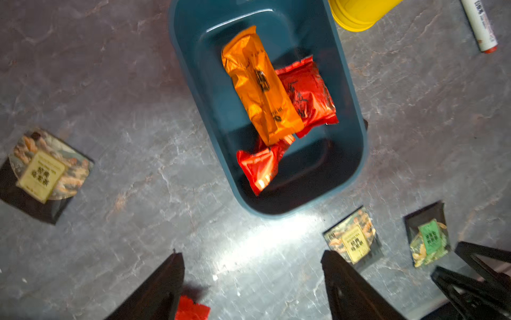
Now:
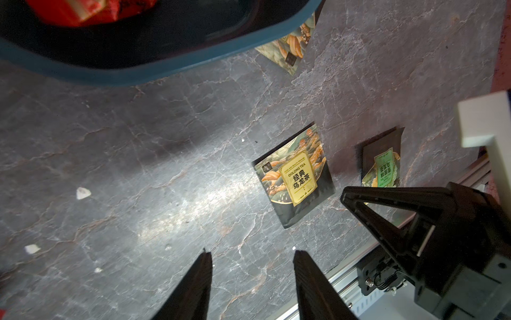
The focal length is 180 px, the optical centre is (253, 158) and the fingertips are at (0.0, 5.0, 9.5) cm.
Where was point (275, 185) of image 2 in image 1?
[338, 248]
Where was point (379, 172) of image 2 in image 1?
[425, 239]
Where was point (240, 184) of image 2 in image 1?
[315, 247]
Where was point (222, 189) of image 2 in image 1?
[304, 250]
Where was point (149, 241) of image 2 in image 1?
[264, 280]
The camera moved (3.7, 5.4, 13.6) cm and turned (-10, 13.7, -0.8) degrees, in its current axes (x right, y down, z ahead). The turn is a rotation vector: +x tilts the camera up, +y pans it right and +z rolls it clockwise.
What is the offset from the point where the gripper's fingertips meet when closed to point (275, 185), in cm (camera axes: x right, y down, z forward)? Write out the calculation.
In image 1: (338, 248)
Lens distortion: small, but non-square pixels can throw off triangulation
Depth ≈ 19.0 cm
Right of the camera ≈ 2.3 cm
Down from the camera ≈ 2.6 cm
Offset = (right, down, depth) - fingertips = (2.3, 2.6, 19.0) - (0.0, 5.0, 9.5) = (2.3, -2.4, 9.5) cm
Between the fingers? no
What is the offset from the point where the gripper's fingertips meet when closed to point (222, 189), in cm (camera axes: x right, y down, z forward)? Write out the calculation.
In image 1: (304, 250)
Lens distortion: small
With the camera's turn undone = (304, 250) rotated by (10, -13.7, 0.8) degrees = (257, 211)
Shift in x = 257 - 222 = 35 px
Pixels from centre = 257 - 253 = 4 px
Depth = (focal length * move right - pixels from centre * move ahead) / shift = (180 * 3.7 - 4 * 13.6) / 35 = (666 - 54.4) / 35 = 611.6 / 35 = 17.5 cm
Right of the camera ≈ -3.0 cm
Down from the camera ≈ 2.8 cm
Offset = (right, down, depth) - fingertips = (-3.0, 2.8, 17.5) - (0.0, 5.0, 9.5) = (-3.0, -2.2, 8.0) cm
Between the fingers? no
